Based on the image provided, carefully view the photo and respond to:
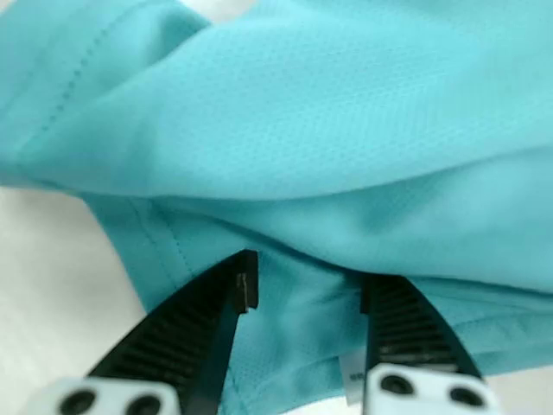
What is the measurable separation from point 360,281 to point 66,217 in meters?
0.097

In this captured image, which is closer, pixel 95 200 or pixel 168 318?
pixel 168 318

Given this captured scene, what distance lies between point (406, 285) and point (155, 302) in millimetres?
81

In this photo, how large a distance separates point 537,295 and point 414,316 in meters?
0.059

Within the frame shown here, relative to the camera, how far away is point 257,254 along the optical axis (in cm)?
12.7

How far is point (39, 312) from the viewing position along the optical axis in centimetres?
13.5

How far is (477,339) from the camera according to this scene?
0.134 m

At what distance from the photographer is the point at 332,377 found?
0.449ft

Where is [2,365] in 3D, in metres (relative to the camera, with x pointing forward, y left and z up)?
(0.144, 0.101, -0.058)

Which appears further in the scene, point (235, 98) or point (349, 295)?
point (349, 295)

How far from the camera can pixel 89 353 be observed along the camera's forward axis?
14.1cm

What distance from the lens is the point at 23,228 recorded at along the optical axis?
4.97 inches

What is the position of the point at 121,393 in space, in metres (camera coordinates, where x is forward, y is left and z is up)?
(0.073, 0.029, -0.034)

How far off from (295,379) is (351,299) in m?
0.035

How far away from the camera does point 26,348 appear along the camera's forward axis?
14.1 centimetres

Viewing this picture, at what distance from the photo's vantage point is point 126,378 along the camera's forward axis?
3.13 inches

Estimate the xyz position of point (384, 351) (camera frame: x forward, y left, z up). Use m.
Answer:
(0.087, -0.024, -0.032)

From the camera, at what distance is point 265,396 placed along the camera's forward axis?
13.7 cm

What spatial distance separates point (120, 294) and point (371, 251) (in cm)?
8.5

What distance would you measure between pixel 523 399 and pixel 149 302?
0.456ft

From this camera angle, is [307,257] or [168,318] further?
[307,257]
